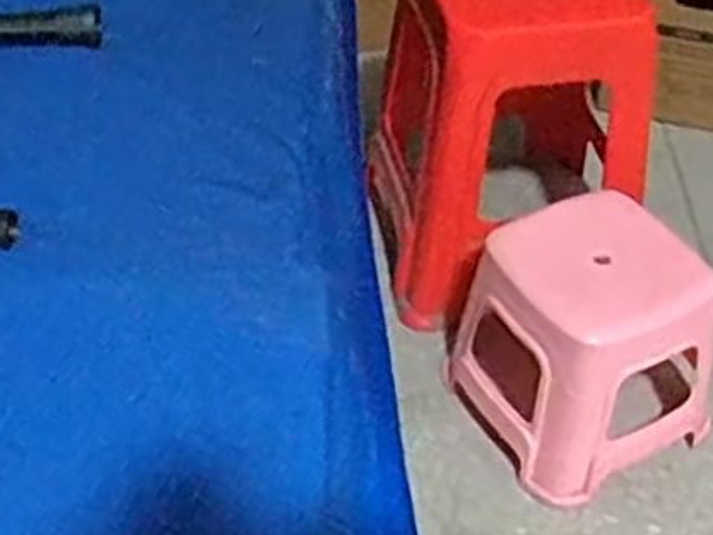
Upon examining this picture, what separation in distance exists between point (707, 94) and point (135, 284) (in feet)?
4.314

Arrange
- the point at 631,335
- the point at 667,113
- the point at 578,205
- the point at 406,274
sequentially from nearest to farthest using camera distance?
the point at 631,335 → the point at 578,205 → the point at 406,274 → the point at 667,113

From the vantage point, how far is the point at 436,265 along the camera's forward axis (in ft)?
5.229

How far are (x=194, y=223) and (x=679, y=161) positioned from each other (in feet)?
4.010

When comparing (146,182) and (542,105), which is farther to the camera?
(542,105)

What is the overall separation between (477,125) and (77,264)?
93.9 centimetres

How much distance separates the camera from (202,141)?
771mm

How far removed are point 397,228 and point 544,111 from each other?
0.384 m

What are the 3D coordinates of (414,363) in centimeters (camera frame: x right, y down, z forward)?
(8.7, 14.1, 155.9)

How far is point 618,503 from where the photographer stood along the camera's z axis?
4.621 feet

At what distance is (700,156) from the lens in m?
1.748

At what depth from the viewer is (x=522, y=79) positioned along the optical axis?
144.1 centimetres

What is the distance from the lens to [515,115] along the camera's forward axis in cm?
178.6

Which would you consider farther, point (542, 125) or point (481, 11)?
point (542, 125)

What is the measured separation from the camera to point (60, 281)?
2.121 ft

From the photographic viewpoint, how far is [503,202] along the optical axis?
6.302 feet

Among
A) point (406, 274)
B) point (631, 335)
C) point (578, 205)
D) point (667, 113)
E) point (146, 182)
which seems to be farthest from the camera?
point (667, 113)

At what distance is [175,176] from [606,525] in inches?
35.31

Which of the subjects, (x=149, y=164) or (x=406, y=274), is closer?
(x=149, y=164)

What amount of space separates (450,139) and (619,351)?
0.416m

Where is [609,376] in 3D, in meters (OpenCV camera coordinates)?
(0.317, 0.136, 1.305)

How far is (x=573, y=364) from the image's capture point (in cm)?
129.2

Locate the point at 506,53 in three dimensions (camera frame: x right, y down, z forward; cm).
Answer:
(20.5, -29.2, 139.5)
